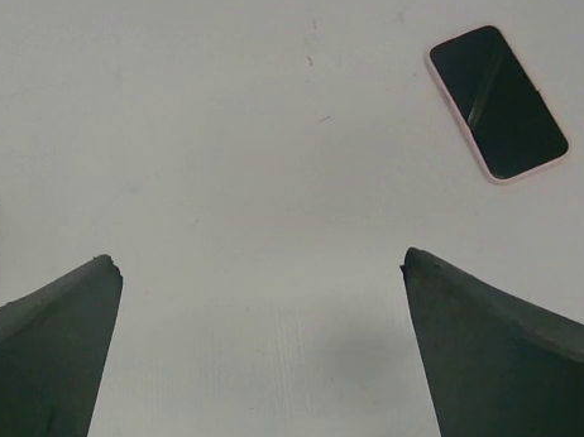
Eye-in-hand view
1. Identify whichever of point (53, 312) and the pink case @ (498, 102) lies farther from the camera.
the pink case @ (498, 102)
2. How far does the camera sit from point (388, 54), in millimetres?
484 mm
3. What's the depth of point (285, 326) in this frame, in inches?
17.5 in
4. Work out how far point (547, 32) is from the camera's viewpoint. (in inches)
18.2 in
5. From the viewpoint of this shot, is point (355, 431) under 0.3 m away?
no
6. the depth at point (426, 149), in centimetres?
45.7 cm
